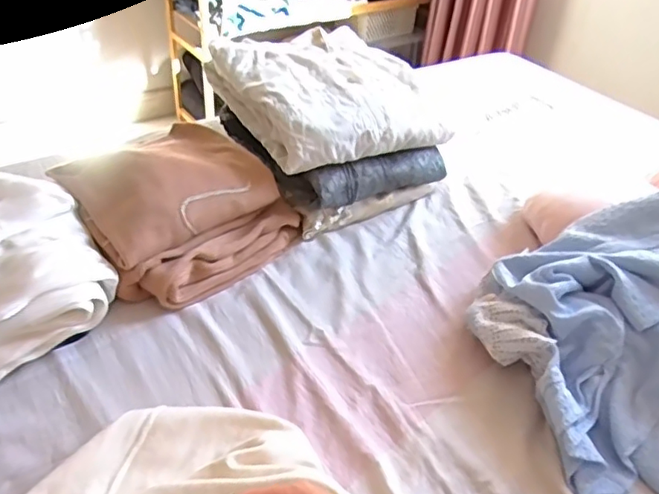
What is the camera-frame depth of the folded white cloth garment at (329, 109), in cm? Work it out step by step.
Opposite edges: (210, 46), (452, 135)
Physical size parallel to the image plane ≈ 39.3 cm
Apparent size = sqrt((452 - 210)^2 + (135 - 46)^2) = 258 px
Focal length ≈ 580 px
Distance from the camera = focal length * physical size / apparent size = 580 * 39.3 / 258 = 88.3 cm
